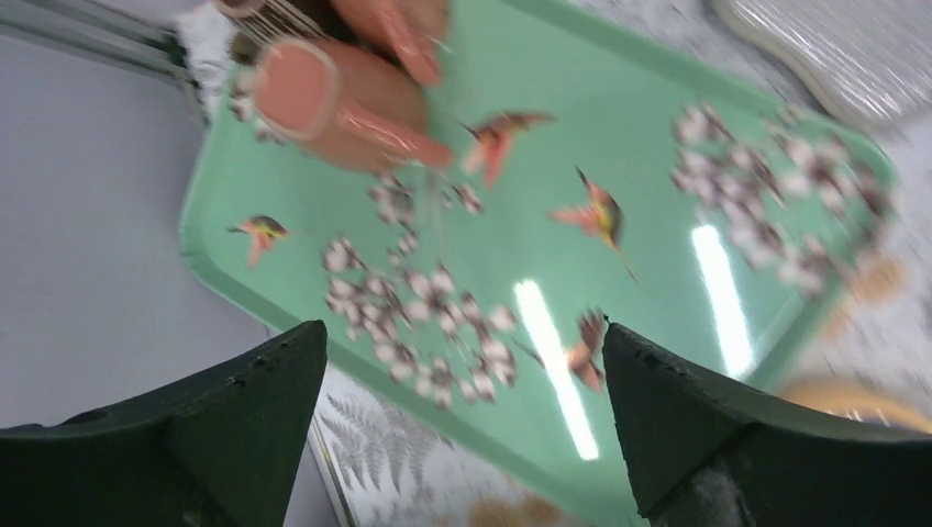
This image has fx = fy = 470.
Q: If you faced the camera, which of your ears, right or left, would be nearer to the green bird-patterned tray near (655, 202)?
(A) left
(B) right
A: A
Q: Looking at this photo's reflection in a mirror, which side of the picture is the green bird-patterned tray near (655, 202) on, left or right?
(A) right
(B) left
A: B
Q: Measuring the salmon-pink mug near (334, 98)'s sideways offset from the gripper along the camera's right-to-left axis, is it negative or positive?
(A) negative
(B) positive
A: B
